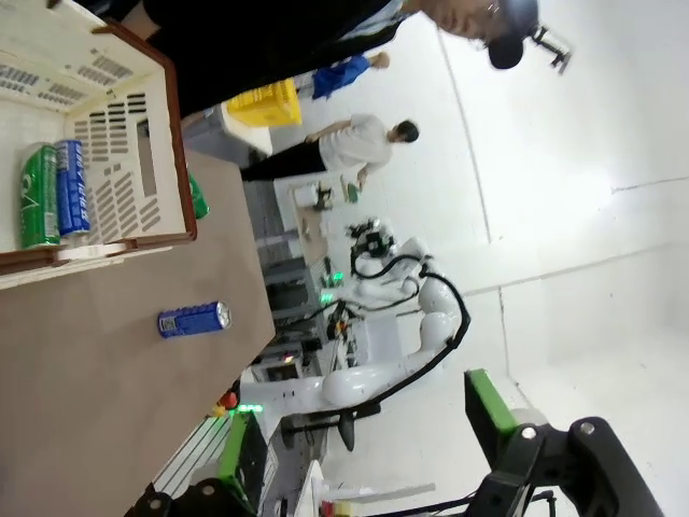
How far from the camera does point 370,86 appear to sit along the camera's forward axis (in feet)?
11.904

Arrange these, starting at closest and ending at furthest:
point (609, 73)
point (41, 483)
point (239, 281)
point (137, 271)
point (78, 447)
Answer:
point (41, 483) → point (78, 447) → point (137, 271) → point (239, 281) → point (609, 73)

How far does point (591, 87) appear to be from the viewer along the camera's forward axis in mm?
3207

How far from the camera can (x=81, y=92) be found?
1.352 ft

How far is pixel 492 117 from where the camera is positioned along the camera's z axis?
3.506 m

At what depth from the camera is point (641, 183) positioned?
10.849ft

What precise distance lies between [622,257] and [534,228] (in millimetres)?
1179

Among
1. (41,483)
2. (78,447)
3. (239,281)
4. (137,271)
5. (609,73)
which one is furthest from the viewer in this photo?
(609,73)

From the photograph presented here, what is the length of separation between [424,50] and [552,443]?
412.6 cm

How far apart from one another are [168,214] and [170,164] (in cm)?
6.2

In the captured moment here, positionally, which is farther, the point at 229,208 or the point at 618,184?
the point at 618,184

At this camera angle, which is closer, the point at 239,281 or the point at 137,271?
the point at 137,271

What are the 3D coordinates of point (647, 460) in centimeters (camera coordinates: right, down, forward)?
(237.3, 148.2, 203.2)

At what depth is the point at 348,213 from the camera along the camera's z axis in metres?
3.928

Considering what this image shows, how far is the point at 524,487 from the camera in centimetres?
8.4

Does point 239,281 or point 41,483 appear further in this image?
point 239,281

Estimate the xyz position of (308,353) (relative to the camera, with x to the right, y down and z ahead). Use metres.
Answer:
(-0.212, 0.624, 2.752)

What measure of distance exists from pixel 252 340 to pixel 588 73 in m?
4.203

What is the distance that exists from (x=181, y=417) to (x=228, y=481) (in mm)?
680

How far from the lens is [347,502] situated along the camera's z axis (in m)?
1.221

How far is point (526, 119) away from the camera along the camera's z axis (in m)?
3.440

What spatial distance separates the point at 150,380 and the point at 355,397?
0.617 meters

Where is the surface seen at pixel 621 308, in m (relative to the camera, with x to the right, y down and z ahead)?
(3.245, 0.476, 3.627)
